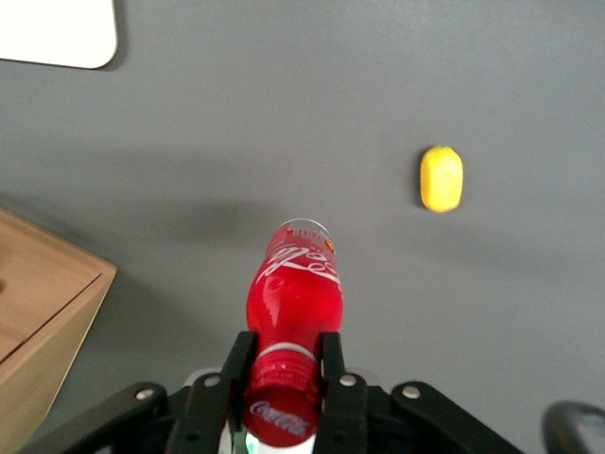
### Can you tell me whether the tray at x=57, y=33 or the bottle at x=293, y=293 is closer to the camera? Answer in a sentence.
It's the bottle.

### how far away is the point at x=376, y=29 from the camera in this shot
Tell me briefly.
15.9 in.

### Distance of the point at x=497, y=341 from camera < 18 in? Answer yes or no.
no

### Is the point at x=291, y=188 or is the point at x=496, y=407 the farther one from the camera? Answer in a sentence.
The point at x=496, y=407 is the more distant one.

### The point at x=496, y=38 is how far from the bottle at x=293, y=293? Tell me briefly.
Best guess: 16.1 in.

